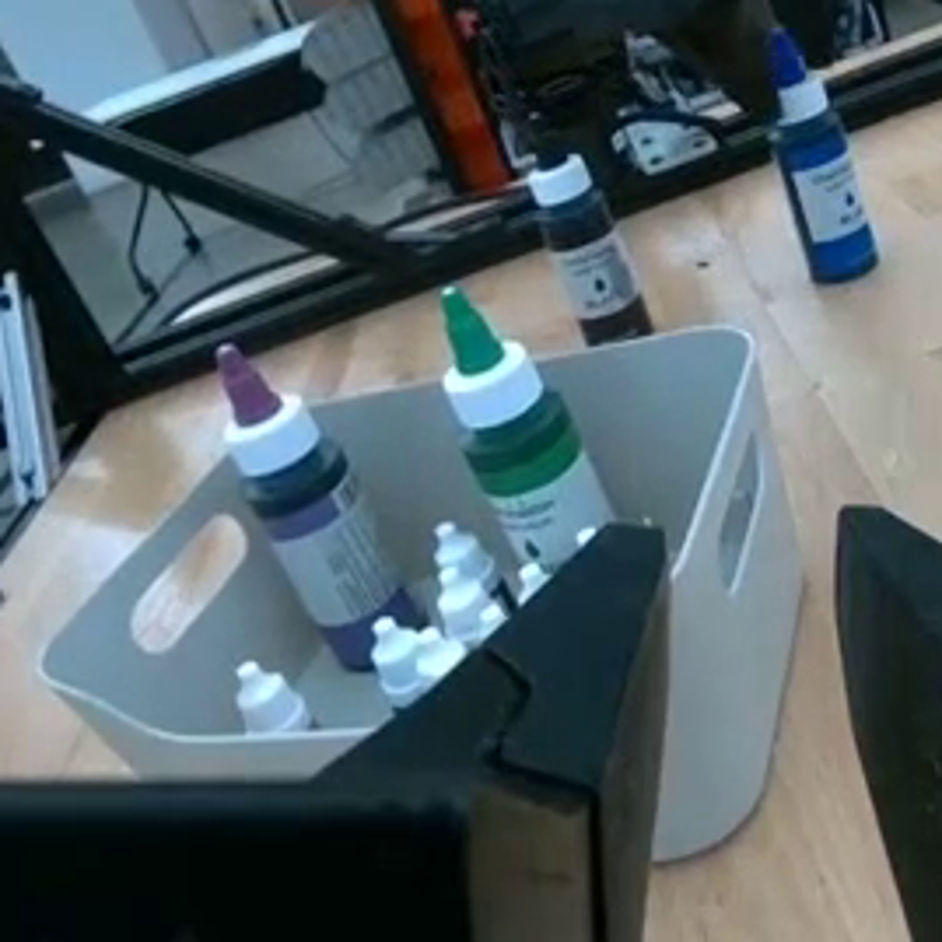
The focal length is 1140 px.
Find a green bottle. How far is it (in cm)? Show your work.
Location: (523, 456)
Opposite edges: (464, 446), (562, 399)
Apparent size = sqrt((562 - 464)^2 + (446 - 399)^2) = 109 px
Real size: about 3.2 cm
Depth = focal length * real size / apparent size = 1140 * 3.2 / 109 = 33.5 cm
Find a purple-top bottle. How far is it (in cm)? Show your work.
Location: (299, 485)
Opposite edges: (264, 525), (351, 480)
Apparent size = sqrt((351 - 264)^2 + (525 - 480)^2) = 98 px
Real size: about 3.0 cm
Depth = focal length * real size / apparent size = 1140 * 3.0 / 98 = 34.9 cm
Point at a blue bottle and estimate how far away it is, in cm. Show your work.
Location: (814, 138)
Opposite edges: (778, 29), (848, 278)
Apparent size = sqrt((848 - 778)^2 + (278 - 29)^2) = 259 px
Real size: about 11.9 cm
Depth = focal length * real size / apparent size = 1140 * 11.9 / 259 = 52.4 cm
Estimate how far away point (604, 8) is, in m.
0.430
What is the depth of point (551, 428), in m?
0.336
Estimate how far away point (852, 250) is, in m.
0.533
